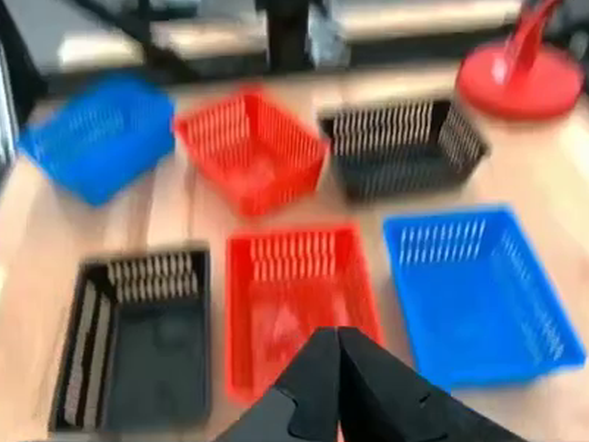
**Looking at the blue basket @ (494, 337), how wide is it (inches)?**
Roughly 4.6 in.

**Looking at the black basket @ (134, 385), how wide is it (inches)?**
Roughly 4.3 in.

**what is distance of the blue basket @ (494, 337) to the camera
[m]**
Roughly 0.391 m.

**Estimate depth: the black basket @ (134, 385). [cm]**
Roughly 38.0 cm.

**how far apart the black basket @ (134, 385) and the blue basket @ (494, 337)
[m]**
Roughly 0.295 m.

